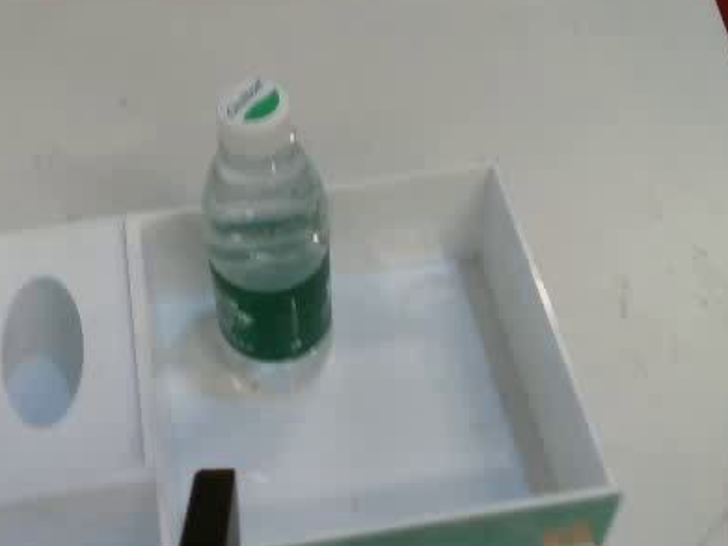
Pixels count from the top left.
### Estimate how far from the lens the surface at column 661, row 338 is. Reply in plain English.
The distance between the lens and the surface at column 661, row 338 is 0.631 m.

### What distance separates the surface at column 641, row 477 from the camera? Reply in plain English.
The picture puts the surface at column 641, row 477 at a depth of 0.578 m.

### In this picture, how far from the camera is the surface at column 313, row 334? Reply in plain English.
In this image, the depth of the surface at column 313, row 334 is roughly 0.574 m.

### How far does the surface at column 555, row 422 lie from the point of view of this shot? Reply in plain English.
From where the picture was taken, the surface at column 555, row 422 is about 0.559 m away.

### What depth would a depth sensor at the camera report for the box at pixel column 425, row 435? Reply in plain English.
The picture puts the box at pixel column 425, row 435 at a depth of 0.590 m.

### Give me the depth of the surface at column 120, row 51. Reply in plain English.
The surface at column 120, row 51 sits 0.786 m from the camera.

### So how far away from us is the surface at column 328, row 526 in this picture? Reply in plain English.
The surface at column 328, row 526 sits 0.558 m from the camera.

